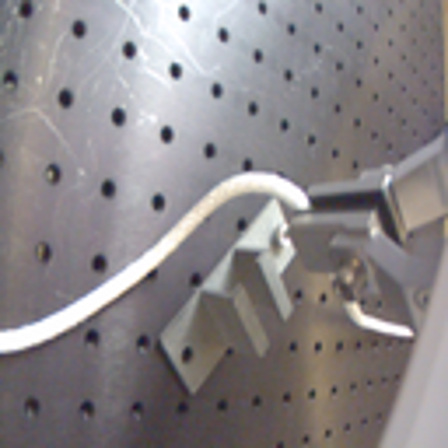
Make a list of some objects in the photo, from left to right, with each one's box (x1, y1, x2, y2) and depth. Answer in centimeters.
- white cable: [0, 172, 308, 354]; 12.6 cm
- gray metal bracket: [161, 200, 294, 392]; 17.4 cm

